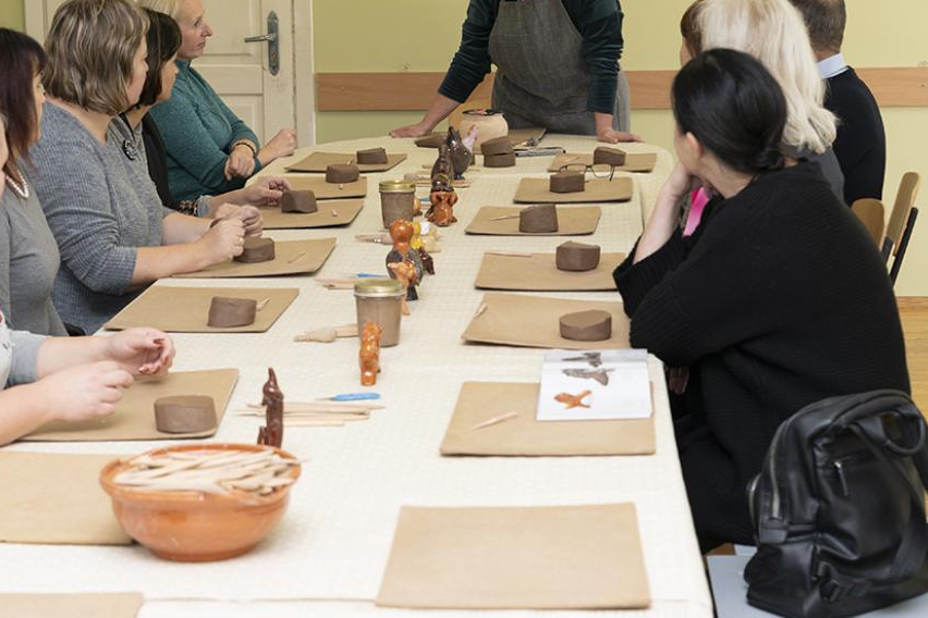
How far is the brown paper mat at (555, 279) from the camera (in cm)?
283.8
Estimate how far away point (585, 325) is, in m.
2.375
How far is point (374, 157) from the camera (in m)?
4.371
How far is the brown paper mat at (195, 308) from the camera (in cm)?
263.7
